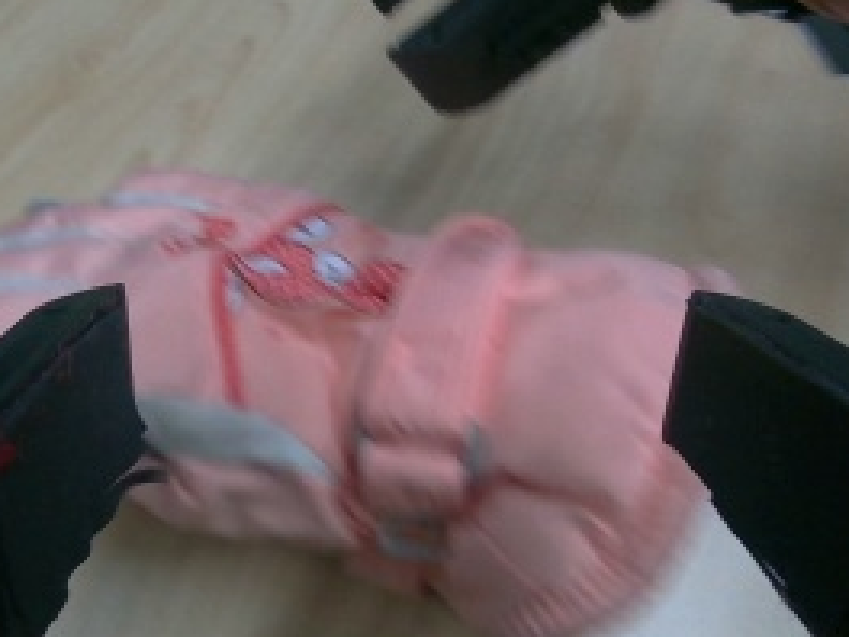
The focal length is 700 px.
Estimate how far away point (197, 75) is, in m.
0.321
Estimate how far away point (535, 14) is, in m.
0.143
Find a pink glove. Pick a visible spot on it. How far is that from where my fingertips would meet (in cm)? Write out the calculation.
Where the fingertips would meet: at (397, 352), depth ≈ 11.4 cm
Pink glove: at (400, 387), depth ≈ 13.9 cm
Ahead = object depth − fingertip depth = 13.9 − 11.4 = 2.5 cm
Right of the fingertips ≈ 0.3 cm
Down from the fingertips ≈ 0.9 cm
Straight-line distance = √(ahead² + right² + down²) = √(2.5² + 0.3² + 0.9²) = 2.7 cm
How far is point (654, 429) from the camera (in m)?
0.130
